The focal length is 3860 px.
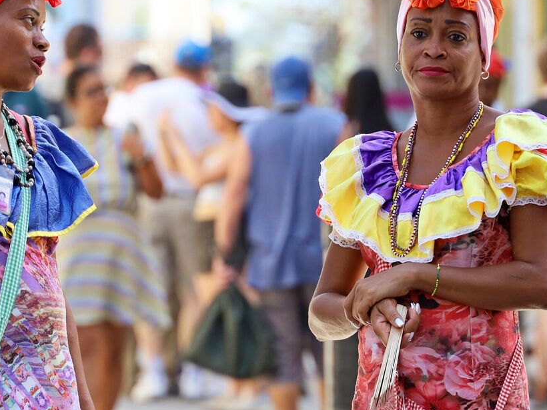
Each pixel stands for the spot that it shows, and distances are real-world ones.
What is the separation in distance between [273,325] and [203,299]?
568 cm

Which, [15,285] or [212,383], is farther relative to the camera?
[212,383]

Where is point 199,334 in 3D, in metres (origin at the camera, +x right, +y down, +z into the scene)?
(-0.37, 0.64, 19.15)

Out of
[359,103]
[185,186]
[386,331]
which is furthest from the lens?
[185,186]

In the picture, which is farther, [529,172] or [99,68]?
[99,68]

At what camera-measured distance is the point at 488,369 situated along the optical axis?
25.7 ft

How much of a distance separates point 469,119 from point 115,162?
32.8 ft

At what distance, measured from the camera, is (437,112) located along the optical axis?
315 inches

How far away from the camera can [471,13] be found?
7864mm

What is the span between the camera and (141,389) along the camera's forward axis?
24.3 meters

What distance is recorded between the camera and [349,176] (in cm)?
819

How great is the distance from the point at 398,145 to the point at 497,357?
640mm

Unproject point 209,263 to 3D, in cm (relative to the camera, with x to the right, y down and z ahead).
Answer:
(-39, 36, 2357)

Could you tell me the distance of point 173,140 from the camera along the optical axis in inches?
895

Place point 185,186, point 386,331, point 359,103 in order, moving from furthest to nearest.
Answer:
point 185,186
point 359,103
point 386,331

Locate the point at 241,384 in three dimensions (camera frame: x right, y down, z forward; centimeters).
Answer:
(-19, 107, 2297)

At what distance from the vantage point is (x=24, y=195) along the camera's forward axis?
8.28m

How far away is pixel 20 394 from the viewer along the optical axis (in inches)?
318

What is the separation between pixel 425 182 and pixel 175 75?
1690 centimetres

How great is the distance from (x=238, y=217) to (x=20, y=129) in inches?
409

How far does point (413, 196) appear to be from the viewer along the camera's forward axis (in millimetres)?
7945

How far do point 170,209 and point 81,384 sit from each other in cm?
1469

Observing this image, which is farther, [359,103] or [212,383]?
[212,383]
